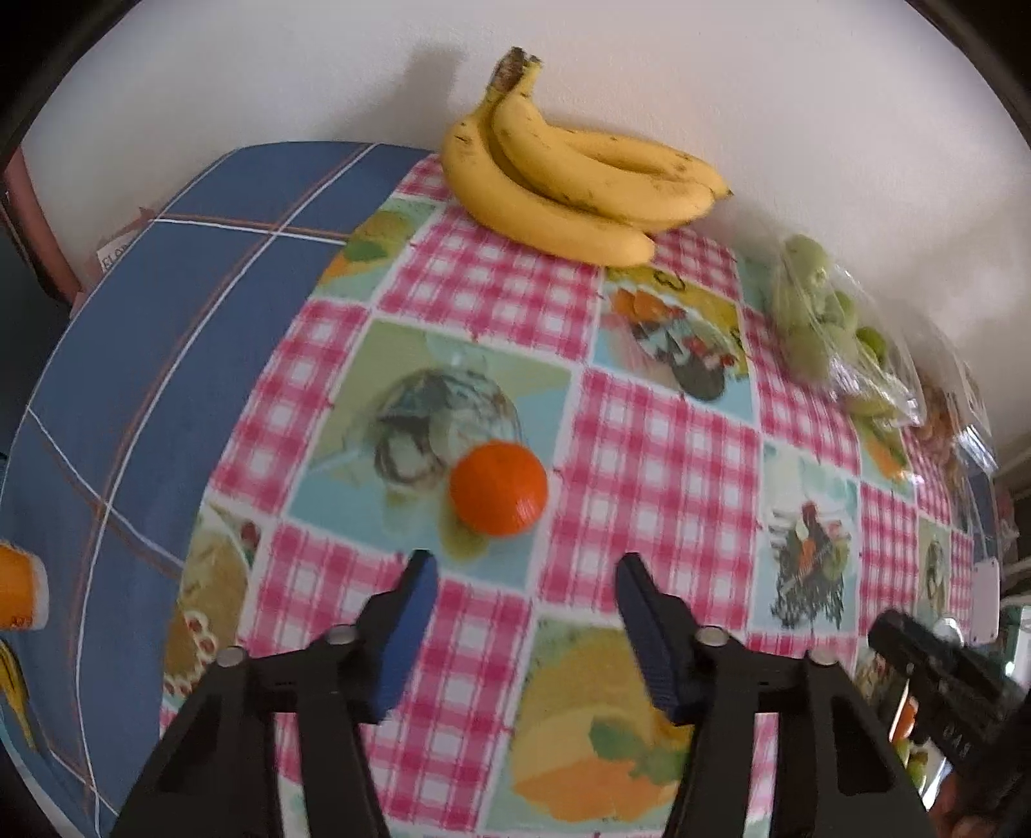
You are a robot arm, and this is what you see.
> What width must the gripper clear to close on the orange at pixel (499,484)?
Roughly 3.9 centimeters
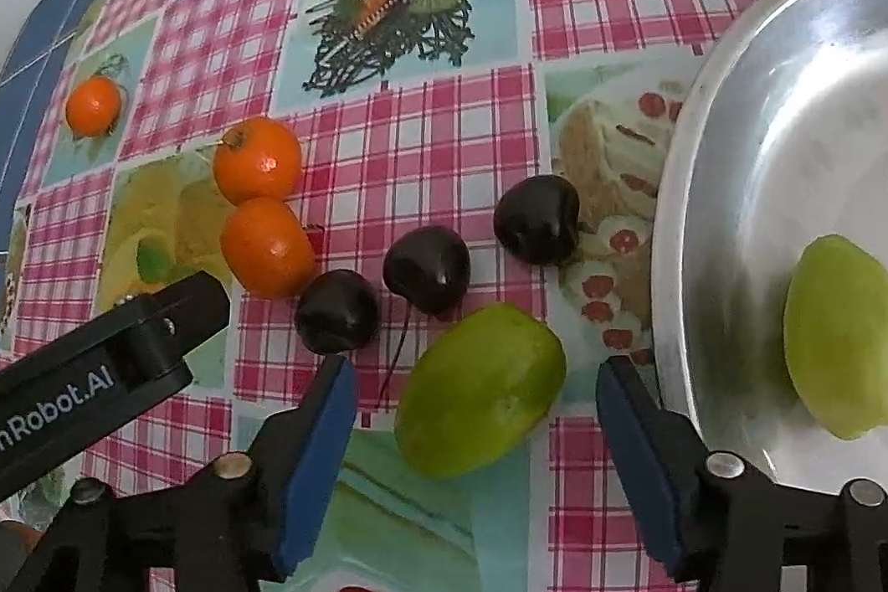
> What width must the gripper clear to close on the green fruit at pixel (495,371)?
Roughly 3.6 centimeters
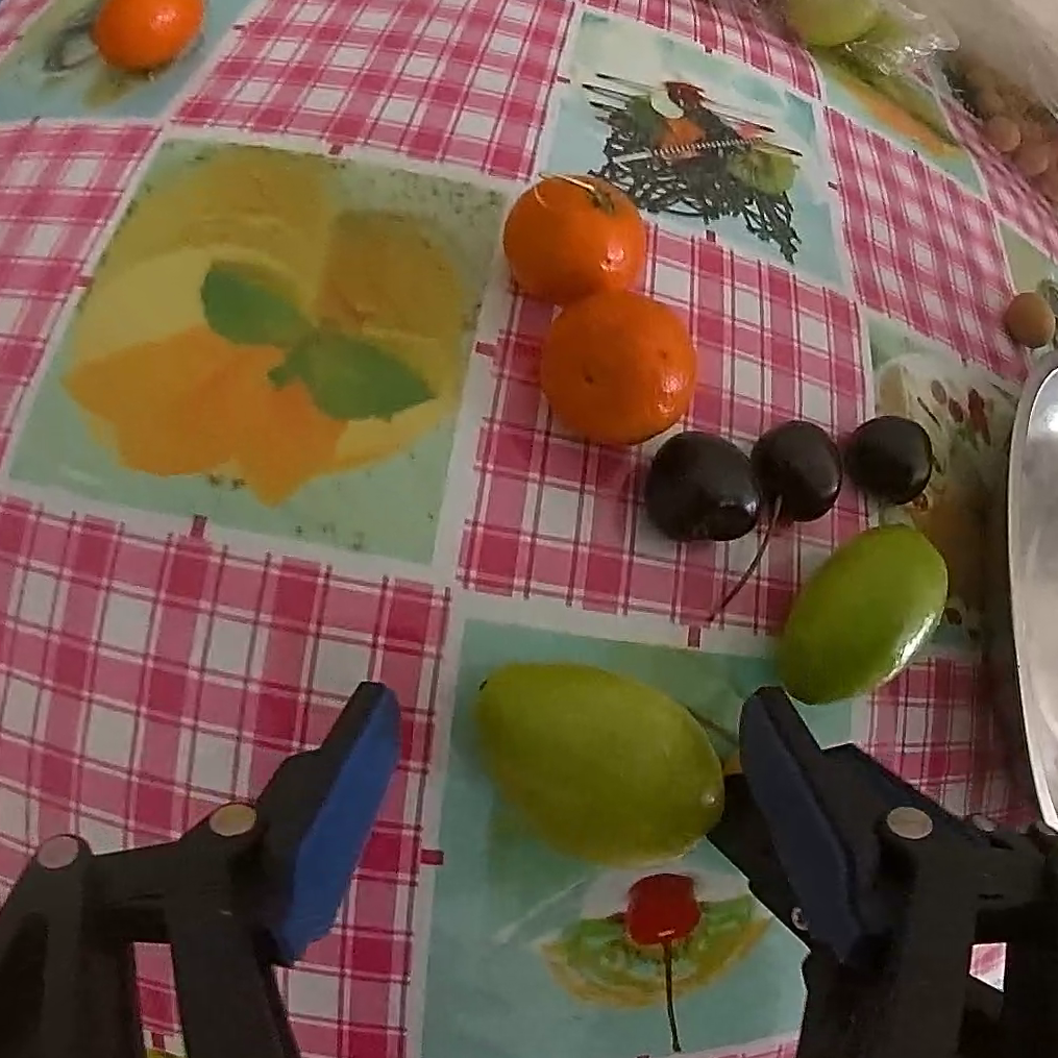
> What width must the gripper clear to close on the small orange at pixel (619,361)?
Roughly 3.6 centimeters
